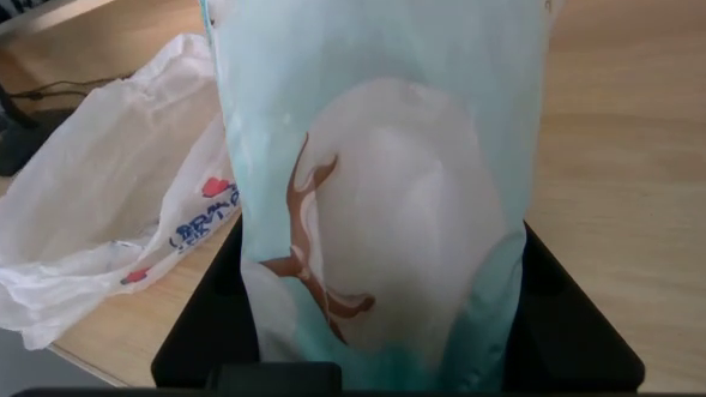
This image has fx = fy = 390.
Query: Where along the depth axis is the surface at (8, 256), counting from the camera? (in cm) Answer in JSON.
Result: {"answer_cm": 34.4}
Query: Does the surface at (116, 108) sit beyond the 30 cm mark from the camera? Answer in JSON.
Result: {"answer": true}
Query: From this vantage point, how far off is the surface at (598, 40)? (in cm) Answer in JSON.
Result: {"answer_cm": 29.7}
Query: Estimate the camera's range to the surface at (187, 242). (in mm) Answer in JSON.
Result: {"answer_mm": 304}
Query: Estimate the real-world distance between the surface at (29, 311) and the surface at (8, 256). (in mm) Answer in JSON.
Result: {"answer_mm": 66}
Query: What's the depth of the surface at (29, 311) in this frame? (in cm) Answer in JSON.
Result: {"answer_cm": 31.5}
